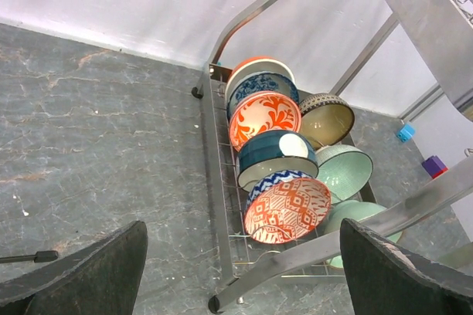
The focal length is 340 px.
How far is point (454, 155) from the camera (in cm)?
84.6
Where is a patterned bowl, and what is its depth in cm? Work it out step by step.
Pixel: (267, 111)
Endpoints: (229, 128), (296, 105)
Span in pixels = √((296 − 229)² + (128 − 105)²) = 71 px
Actual span ≈ 10.7 cm
Distance = focal length × actual span ÷ span in pixels = 340 × 10.7 ÷ 71 = 51.2 cm
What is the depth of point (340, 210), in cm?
46.1
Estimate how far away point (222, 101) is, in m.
0.62
